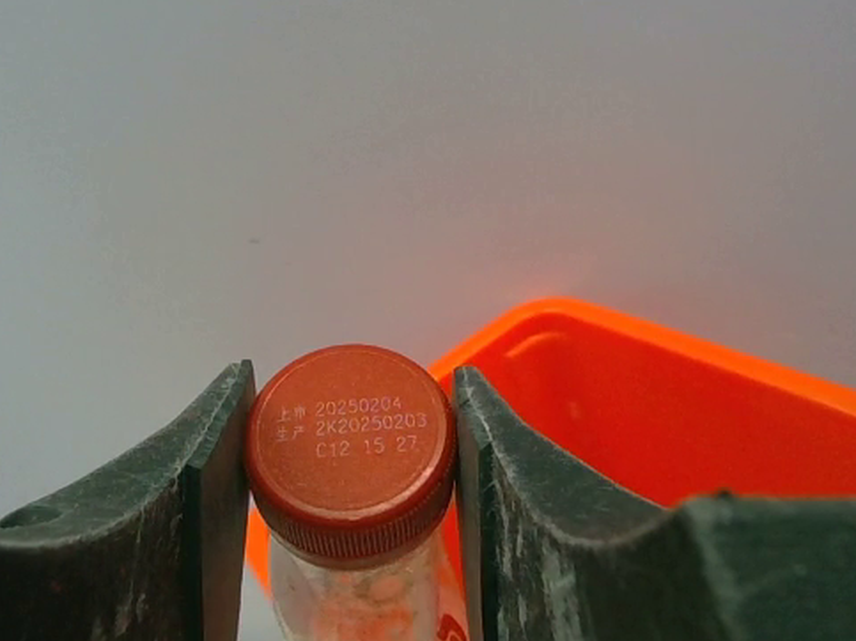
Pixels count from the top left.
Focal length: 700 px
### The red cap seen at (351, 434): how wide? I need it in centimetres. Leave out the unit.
3.6

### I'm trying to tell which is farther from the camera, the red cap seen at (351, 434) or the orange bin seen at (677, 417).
orange bin

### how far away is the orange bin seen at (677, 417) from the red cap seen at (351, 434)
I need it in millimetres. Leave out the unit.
405

